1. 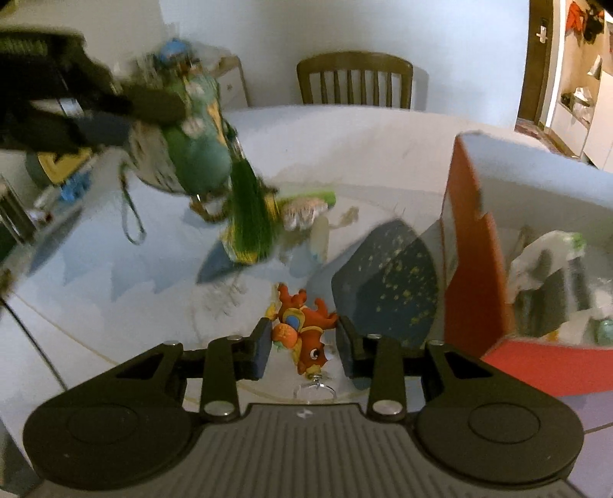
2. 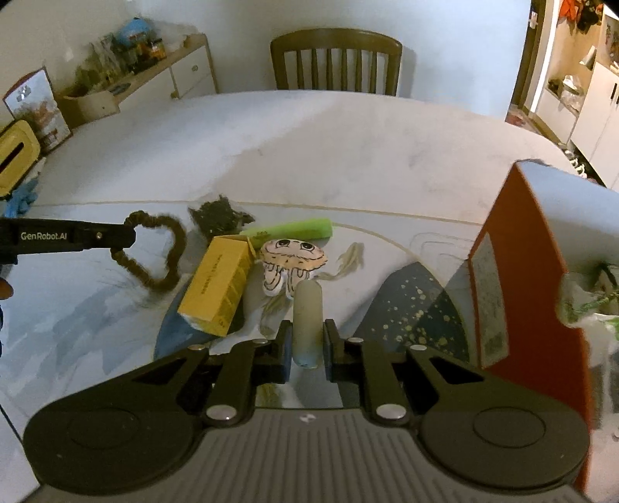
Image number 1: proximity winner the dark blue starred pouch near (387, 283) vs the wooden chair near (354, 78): The dark blue starred pouch.
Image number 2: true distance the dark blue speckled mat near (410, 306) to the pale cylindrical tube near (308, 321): 11.8 cm.
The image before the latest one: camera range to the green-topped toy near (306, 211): 28.8 cm.
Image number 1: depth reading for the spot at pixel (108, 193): 46.9 cm.
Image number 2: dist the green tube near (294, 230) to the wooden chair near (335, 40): 88.4 cm.
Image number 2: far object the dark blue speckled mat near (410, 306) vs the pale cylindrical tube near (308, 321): The dark blue speckled mat.
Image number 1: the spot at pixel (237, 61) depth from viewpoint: 101.4 cm.
